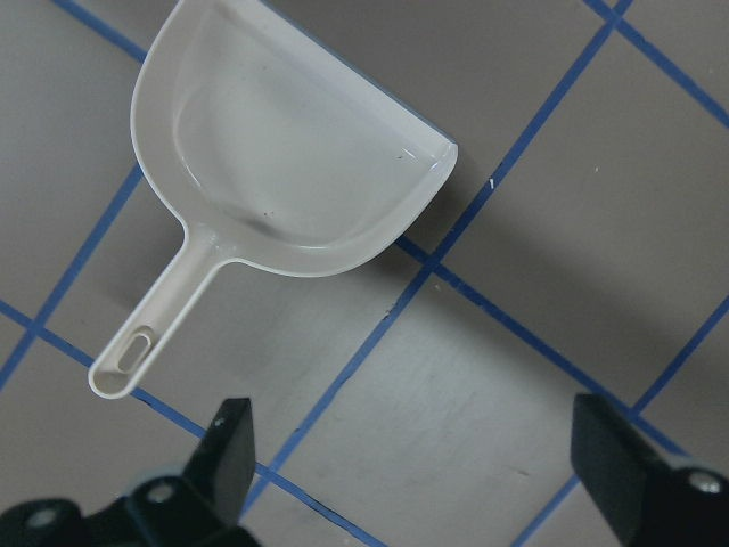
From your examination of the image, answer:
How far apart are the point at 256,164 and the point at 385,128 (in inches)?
4.18

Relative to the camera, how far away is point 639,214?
17.68 inches

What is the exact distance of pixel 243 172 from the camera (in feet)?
1.39

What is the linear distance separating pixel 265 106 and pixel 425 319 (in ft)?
0.71

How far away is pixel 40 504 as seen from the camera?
91mm

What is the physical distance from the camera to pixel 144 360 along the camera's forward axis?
0.37 m

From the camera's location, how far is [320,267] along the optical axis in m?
0.42

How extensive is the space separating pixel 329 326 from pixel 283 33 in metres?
0.23

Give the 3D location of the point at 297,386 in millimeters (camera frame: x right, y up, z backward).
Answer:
(-66, -100, -462)

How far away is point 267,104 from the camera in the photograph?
0.41 m

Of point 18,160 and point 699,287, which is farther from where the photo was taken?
point 699,287

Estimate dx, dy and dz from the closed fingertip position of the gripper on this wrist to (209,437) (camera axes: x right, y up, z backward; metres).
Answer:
(-0.048, 0.002, 0.040)

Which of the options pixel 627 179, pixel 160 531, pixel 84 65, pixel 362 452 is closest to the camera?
pixel 160 531

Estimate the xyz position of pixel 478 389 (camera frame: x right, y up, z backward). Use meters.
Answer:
(0.093, -0.103, -0.471)

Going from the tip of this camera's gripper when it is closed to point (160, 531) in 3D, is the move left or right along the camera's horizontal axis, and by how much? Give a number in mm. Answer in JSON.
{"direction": "left", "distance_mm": 45}

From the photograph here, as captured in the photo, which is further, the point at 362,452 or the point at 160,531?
the point at 362,452

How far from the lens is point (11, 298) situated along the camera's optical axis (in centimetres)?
43.6

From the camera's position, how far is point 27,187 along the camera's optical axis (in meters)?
0.42

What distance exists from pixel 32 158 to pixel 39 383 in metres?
0.19

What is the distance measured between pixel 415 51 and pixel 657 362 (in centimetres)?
34.2

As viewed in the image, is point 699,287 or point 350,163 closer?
point 350,163

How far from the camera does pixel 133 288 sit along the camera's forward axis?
44.0cm

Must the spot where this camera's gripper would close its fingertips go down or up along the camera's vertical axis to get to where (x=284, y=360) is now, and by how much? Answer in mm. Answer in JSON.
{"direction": "down", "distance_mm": 37}

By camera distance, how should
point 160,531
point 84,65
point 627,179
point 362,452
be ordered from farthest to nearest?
1. point 362,452
2. point 627,179
3. point 84,65
4. point 160,531

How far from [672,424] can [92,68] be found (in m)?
0.58

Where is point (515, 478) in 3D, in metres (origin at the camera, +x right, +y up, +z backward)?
(0.130, -0.189, -0.489)

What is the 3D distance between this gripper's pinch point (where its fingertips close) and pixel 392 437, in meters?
0.33
